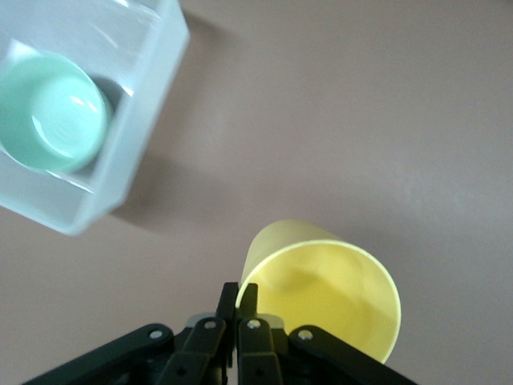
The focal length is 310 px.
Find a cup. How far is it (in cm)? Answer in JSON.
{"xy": [316, 280], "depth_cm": 21.6}
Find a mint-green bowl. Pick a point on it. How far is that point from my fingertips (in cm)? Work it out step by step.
Where the fingertips would meet: at (239, 313), depth ≈ 16.4 cm
Mint-green bowl: at (56, 114), depth ≈ 35.5 cm
Forward = object depth − fingertip depth = 35.5 − 16.4 = 19.1 cm
Right of the fingertips ≈ -22.3 cm
Down from the fingertips ≈ -15.6 cm
Straight-line distance = √(forward² + right² + down²) = √(19.1² + (-22.3)² + (-15.6)²) = 33.2 cm
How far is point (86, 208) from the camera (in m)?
0.27
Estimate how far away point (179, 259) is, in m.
0.37
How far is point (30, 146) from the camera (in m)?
0.34
